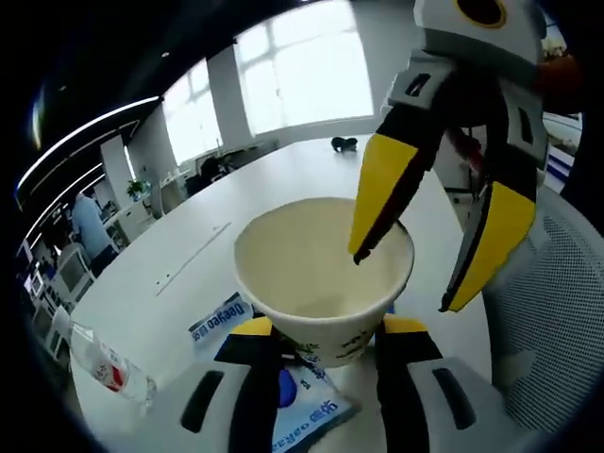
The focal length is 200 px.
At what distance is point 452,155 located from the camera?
69.53 inches

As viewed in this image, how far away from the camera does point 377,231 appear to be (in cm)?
7.0

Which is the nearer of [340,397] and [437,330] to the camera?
[340,397]

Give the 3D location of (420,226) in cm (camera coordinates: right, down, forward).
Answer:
(19.3, -1.1, 35.8)

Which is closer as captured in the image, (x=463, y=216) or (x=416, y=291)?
(x=416, y=291)

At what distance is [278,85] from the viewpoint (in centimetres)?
203.8

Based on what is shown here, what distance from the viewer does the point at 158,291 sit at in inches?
12.51

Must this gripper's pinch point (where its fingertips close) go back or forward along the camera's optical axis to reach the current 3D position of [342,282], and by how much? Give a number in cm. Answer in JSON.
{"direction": "back", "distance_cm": 1.9}

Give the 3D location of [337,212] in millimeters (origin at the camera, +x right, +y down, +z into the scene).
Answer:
(8, -10, 100)

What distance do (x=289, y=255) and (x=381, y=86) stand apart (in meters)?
2.42

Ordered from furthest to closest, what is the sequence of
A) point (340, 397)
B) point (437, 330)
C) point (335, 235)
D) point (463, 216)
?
point (463, 216) > point (437, 330) > point (340, 397) > point (335, 235)

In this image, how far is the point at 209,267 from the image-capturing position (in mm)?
364

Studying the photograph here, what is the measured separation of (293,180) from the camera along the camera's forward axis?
0.73 meters

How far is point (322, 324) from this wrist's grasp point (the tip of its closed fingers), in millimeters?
73

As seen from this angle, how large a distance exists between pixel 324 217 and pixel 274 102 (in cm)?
278.4

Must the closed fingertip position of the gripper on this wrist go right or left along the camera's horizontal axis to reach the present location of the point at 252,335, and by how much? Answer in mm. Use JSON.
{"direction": "left", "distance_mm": 31}

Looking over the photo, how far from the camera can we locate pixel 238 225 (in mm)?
501

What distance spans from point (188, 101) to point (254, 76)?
5.355 ft

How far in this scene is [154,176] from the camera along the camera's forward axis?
378.8 centimetres

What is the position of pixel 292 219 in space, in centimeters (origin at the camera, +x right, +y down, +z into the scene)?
(-1.5, -0.7, 9.9)

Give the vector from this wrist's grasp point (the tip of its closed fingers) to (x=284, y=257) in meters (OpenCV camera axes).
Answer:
(-0.016, -0.038, -0.026)

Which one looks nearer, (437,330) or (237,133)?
(437,330)

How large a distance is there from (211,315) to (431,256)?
0.34 m

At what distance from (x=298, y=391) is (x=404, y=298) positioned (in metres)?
0.17

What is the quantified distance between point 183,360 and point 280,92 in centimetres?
278.1

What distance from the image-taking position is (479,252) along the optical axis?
5.1cm

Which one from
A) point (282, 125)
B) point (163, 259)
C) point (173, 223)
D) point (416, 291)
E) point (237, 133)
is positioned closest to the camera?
point (416, 291)
